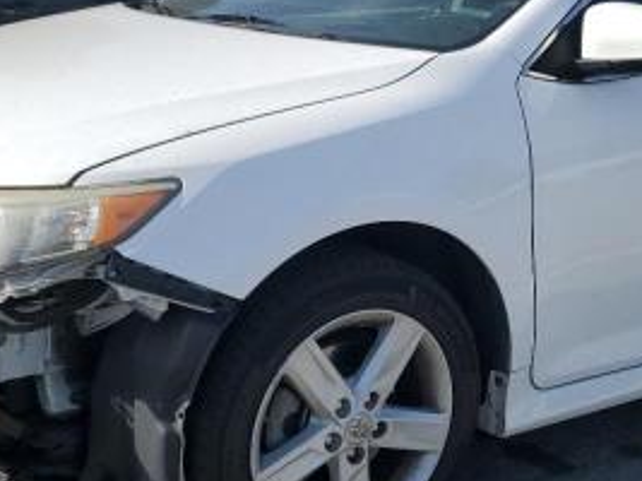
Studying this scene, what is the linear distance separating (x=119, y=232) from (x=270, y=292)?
38cm

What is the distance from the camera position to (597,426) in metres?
4.13

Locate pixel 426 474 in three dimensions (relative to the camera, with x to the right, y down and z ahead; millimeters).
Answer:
(260, 576, 3260)

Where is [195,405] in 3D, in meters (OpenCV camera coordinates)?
(-0.26, 0.35, 2.85)

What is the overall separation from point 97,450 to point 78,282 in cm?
40

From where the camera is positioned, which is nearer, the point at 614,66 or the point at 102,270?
the point at 102,270

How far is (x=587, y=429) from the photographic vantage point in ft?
13.5

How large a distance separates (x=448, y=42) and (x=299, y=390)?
98 centimetres

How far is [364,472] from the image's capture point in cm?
314

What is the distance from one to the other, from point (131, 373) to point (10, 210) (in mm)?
420

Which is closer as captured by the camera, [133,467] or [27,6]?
[133,467]

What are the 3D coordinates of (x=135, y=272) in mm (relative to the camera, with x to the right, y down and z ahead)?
(-373, 66, 2722)

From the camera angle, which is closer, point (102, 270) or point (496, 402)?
point (102, 270)

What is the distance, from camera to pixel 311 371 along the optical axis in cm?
300

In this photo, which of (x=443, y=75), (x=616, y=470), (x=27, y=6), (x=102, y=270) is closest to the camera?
(x=102, y=270)

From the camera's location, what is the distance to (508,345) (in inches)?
130

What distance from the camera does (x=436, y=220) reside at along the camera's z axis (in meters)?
3.10

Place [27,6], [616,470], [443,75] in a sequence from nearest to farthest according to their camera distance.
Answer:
1. [443,75]
2. [616,470]
3. [27,6]

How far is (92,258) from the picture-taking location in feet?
8.88

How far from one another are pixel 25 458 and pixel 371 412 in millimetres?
786

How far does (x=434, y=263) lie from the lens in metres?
3.28

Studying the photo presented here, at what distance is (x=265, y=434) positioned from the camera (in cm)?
304

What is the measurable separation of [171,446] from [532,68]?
4.27 ft
